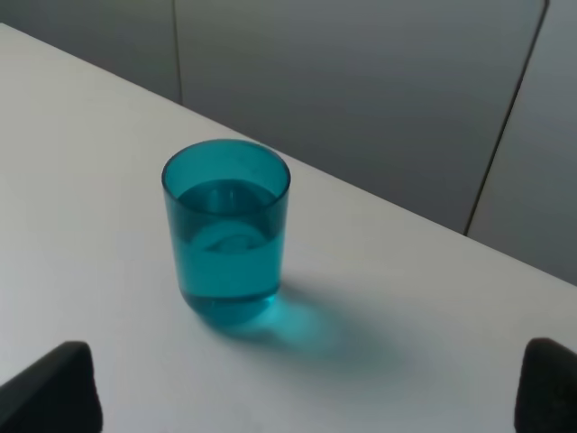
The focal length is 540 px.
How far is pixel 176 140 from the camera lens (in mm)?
484

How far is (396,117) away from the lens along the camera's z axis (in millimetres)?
577

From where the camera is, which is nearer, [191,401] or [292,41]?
[191,401]

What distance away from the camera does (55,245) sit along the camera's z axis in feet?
1.249

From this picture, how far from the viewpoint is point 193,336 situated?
0.331m

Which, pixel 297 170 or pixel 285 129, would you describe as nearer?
pixel 297 170

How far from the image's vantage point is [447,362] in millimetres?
329

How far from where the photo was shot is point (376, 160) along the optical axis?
622 mm

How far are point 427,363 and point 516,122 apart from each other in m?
0.290

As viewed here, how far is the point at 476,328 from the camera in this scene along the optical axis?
1.144 ft

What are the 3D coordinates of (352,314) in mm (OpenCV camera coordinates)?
(43, 61, 353)

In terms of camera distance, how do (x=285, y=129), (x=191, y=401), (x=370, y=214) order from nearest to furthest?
1. (x=191, y=401)
2. (x=370, y=214)
3. (x=285, y=129)

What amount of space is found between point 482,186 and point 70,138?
0.409 metres

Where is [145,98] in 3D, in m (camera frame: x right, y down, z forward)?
(-0.138, -0.119, 0.534)

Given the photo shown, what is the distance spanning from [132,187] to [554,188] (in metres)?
0.395

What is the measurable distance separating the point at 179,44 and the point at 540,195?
17.39 inches

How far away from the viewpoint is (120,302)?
347 millimetres

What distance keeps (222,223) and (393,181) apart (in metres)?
0.386

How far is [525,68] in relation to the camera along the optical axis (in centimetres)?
48.7

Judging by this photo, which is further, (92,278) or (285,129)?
(285,129)

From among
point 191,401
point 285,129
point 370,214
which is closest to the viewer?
point 191,401

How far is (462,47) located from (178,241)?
342 millimetres

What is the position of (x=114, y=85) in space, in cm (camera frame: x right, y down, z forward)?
(-17.3, -13.6, 55.0)
